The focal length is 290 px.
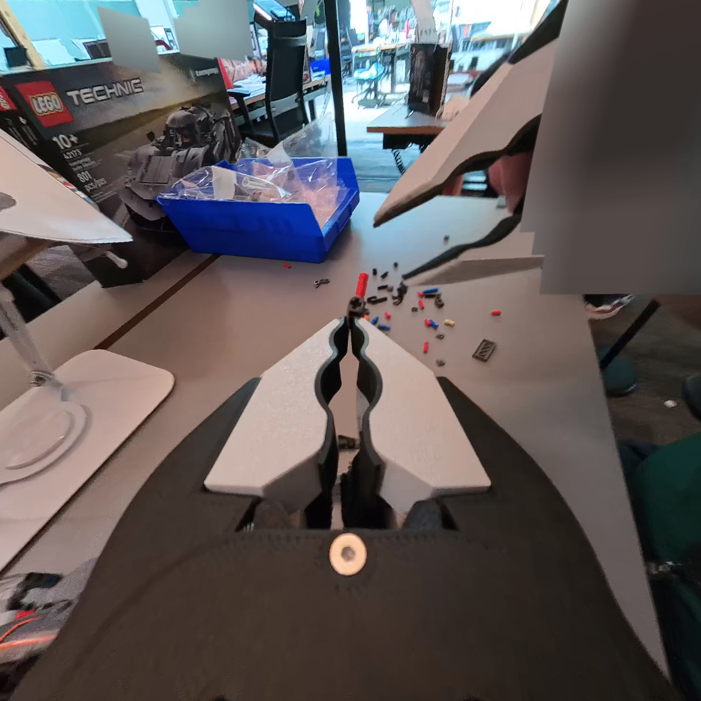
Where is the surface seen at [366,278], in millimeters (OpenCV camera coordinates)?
(8, -38, 152)

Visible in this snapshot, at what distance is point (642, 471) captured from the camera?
25.6 cm

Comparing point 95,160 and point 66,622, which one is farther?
point 95,160

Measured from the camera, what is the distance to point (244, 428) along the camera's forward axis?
0.08 m

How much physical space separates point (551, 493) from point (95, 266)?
2.060 feet

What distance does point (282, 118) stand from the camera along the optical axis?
207.3 cm

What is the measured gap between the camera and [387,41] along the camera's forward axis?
4.59 metres

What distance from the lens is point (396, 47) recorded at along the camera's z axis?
462.2 cm

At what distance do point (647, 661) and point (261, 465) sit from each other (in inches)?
2.75

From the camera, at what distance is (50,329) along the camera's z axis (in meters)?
0.43

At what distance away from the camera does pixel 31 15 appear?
4.14 meters

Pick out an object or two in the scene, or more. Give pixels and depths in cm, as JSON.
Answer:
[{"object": "small dark connector", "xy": [356, 303], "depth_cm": 13.9}, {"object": "blue bin", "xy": [265, 220], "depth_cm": 45.6}, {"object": "red axle", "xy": [362, 282], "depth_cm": 14.9}, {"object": "dark plate", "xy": [484, 349], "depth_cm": 33.8}]

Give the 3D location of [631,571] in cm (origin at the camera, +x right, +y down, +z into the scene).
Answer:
(19.0, 15.0, 19.9)

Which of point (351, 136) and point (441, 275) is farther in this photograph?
point (351, 136)

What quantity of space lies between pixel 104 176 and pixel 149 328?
0.742ft

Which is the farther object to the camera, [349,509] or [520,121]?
[349,509]

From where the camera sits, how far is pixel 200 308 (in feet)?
1.44

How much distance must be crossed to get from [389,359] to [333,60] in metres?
1.64
